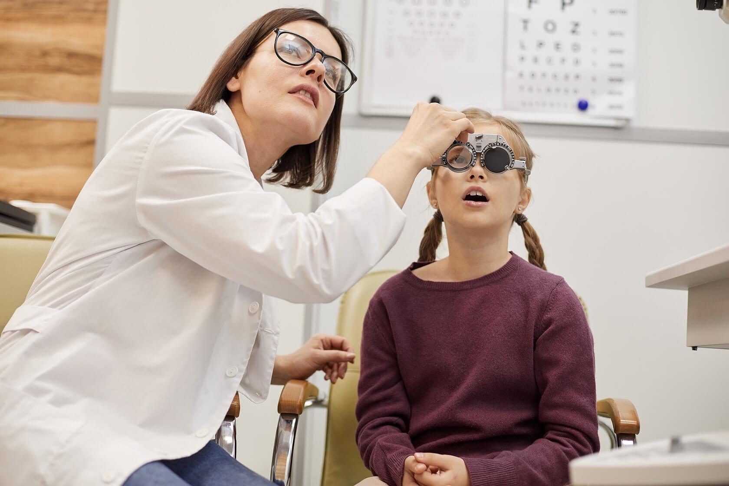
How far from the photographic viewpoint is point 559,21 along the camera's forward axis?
227 cm

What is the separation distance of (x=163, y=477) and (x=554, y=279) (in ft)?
3.00

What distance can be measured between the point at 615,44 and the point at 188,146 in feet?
6.15

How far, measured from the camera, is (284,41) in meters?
1.18

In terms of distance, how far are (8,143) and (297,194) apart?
1199 millimetres

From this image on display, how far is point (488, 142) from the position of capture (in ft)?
4.17

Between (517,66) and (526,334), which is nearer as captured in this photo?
(526,334)

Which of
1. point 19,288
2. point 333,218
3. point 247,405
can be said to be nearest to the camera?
point 333,218

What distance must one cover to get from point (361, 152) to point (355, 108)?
165 millimetres

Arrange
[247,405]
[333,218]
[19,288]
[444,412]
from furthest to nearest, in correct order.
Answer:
[247,405]
[19,288]
[444,412]
[333,218]

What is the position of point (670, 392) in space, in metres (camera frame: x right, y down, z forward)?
(1.06, 0.52, 2.09)

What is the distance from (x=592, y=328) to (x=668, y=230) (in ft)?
1.49

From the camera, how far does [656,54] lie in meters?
2.27

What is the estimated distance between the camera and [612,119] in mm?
2225

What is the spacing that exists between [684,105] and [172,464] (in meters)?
2.13

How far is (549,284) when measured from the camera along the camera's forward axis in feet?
4.40

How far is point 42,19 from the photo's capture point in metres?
2.38

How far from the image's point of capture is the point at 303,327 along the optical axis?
2.04m

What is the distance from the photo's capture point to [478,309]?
134cm

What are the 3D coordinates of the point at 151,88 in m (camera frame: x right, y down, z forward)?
(-0.78, -0.56, 2.21)

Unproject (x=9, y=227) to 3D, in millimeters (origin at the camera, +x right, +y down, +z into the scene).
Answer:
(-1161, -52, 1974)

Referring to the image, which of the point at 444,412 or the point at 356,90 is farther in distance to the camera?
the point at 356,90

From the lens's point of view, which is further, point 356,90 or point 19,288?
point 356,90
